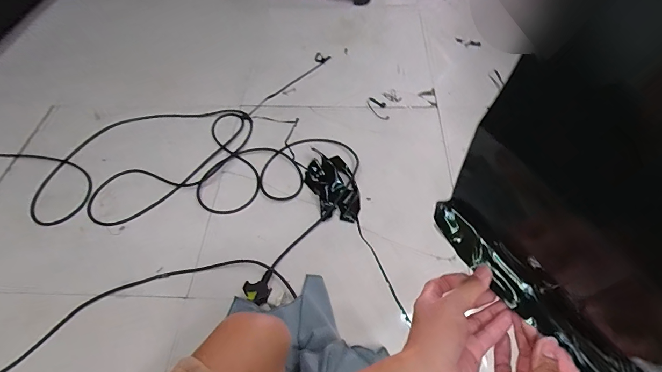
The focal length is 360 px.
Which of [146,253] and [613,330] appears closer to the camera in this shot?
[613,330]

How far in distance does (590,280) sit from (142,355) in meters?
0.74

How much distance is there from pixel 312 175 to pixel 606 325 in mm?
718

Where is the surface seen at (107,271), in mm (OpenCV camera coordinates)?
(-497, 191, 807)

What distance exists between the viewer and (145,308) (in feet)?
2.50

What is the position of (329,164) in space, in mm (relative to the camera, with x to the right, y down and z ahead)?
(-4, -58, 967)

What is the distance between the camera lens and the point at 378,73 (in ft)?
4.11

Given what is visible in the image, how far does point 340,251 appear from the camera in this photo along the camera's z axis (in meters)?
0.83

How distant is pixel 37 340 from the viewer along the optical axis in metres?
0.72

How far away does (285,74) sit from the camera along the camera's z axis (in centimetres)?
138.9

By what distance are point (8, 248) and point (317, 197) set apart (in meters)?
0.76

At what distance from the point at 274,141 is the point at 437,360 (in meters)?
0.83

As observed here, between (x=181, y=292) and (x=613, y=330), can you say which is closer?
(x=613, y=330)

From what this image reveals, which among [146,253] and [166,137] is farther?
[166,137]

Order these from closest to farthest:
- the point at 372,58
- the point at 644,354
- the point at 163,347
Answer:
the point at 644,354 → the point at 163,347 → the point at 372,58

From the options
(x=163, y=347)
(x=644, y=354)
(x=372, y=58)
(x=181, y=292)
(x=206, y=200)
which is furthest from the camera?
(x=372, y=58)

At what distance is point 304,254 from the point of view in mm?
827

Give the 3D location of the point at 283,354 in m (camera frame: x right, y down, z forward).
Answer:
(-0.059, 0.208, 0.449)

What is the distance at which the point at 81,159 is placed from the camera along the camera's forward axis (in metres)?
1.04

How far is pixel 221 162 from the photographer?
0.99 meters

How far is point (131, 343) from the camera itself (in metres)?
0.71

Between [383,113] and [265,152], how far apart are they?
0.38 m

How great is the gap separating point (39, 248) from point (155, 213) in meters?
0.27
